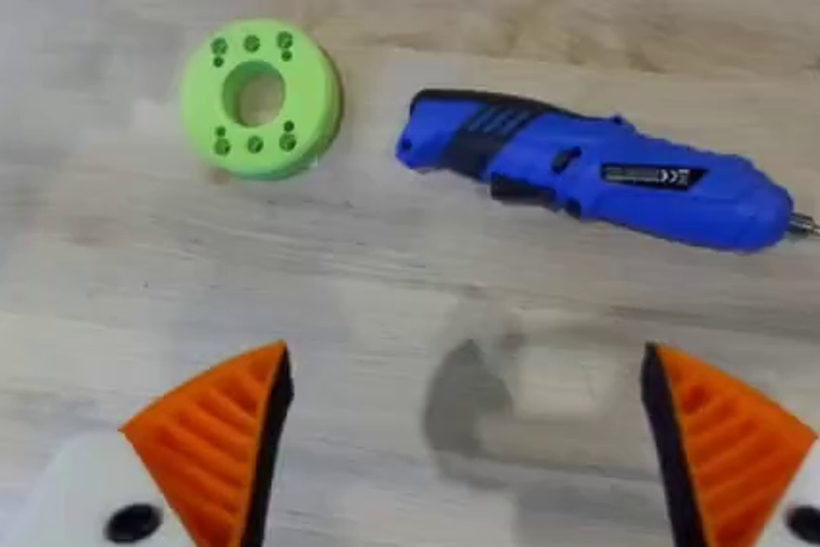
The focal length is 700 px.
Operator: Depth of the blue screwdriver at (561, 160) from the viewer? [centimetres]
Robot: 35.4
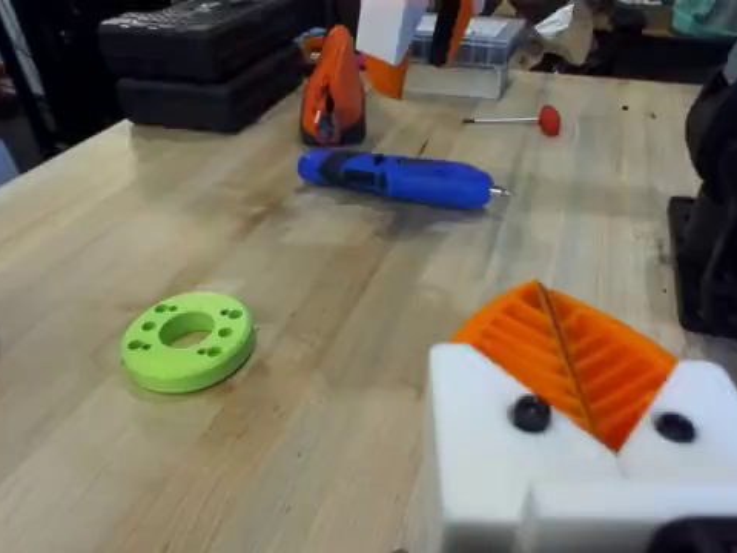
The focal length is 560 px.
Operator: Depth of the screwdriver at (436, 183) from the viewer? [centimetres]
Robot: 53.8
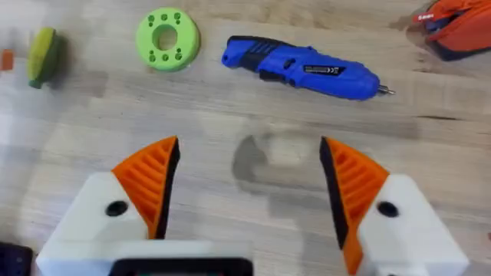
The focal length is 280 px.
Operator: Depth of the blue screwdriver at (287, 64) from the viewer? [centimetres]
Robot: 35.4
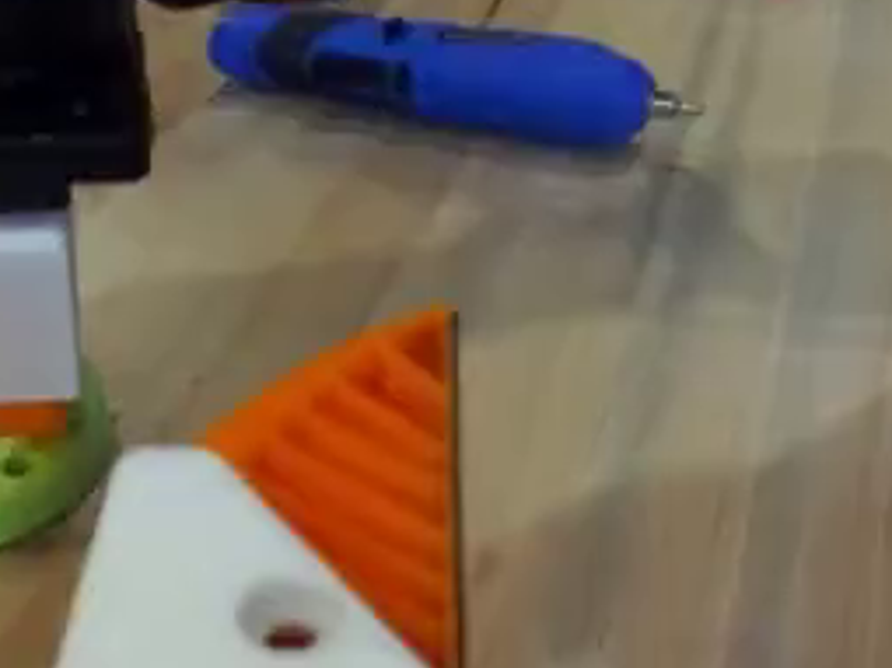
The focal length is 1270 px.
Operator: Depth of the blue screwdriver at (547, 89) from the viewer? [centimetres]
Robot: 53.7
